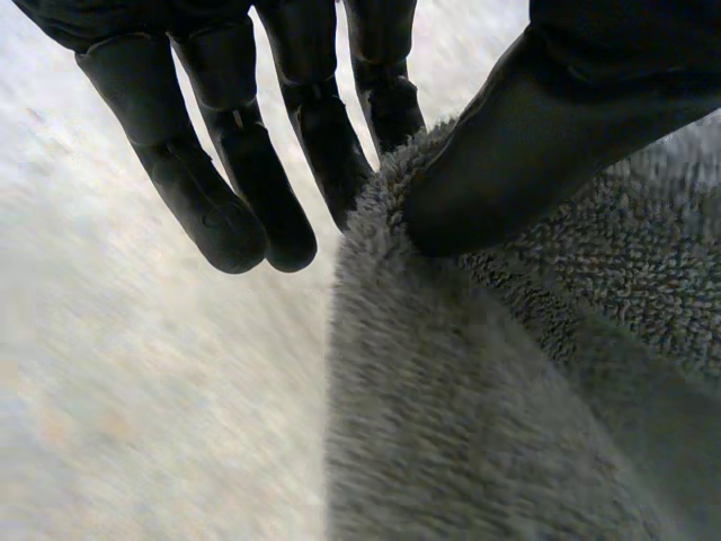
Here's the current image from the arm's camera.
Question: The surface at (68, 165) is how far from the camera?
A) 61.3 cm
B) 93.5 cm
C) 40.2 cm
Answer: A

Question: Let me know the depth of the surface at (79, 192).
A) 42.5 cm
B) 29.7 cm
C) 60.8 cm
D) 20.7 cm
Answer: C

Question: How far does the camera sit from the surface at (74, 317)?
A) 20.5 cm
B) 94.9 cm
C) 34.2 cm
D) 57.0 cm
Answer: D

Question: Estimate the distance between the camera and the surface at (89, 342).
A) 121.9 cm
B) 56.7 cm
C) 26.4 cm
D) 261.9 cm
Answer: B

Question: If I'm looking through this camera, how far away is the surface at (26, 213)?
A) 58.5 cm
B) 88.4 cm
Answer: A

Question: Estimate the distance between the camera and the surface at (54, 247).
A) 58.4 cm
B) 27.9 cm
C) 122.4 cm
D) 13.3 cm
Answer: A

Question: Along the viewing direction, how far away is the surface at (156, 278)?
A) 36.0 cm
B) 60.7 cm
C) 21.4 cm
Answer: B

